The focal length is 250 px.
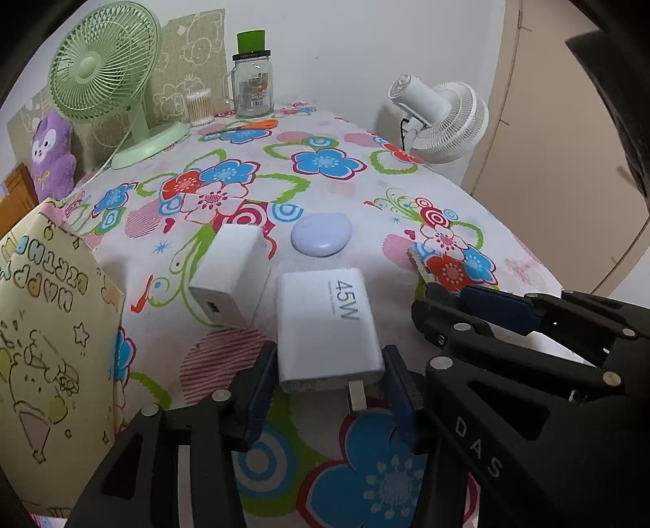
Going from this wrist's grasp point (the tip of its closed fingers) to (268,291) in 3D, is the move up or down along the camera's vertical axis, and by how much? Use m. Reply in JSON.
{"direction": "up", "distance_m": 0.031}

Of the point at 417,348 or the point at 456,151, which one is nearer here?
the point at 417,348

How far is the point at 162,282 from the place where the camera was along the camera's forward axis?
150 millimetres

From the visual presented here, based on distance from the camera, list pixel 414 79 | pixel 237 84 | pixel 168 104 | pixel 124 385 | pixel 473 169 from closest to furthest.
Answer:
1. pixel 124 385
2. pixel 237 84
3. pixel 168 104
4. pixel 414 79
5. pixel 473 169

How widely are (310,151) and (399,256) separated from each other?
0.191 meters

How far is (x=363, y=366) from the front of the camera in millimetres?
97

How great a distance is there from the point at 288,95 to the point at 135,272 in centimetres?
57.9

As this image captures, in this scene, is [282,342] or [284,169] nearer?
[282,342]

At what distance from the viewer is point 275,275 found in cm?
15.8

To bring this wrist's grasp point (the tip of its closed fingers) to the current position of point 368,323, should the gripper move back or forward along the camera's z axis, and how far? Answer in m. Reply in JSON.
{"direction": "back", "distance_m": 0.021}

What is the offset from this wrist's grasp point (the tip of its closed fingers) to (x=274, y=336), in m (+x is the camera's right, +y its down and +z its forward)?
(-0.029, -0.006, 0.002)

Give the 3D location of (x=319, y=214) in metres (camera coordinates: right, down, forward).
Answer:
(-0.006, -0.053, 0.184)

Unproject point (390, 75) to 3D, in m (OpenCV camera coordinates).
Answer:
(0.192, -0.633, 0.544)

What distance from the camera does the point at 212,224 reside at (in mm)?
187

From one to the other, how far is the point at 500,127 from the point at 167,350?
1.263 metres

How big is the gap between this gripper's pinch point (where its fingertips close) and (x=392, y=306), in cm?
4.8

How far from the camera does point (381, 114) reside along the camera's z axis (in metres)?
0.653

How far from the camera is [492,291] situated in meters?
0.116

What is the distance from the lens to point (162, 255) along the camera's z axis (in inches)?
6.51

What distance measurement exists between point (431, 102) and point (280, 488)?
752 millimetres

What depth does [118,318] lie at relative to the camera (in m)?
0.127

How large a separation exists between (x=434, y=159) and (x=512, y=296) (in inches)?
25.07

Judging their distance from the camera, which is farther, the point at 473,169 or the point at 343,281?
the point at 473,169

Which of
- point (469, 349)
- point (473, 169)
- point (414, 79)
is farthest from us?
point (473, 169)

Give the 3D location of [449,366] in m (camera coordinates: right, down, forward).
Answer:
(0.037, 0.025, 0.067)

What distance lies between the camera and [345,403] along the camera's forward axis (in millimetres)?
112

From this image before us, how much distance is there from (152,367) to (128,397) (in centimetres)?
2.7
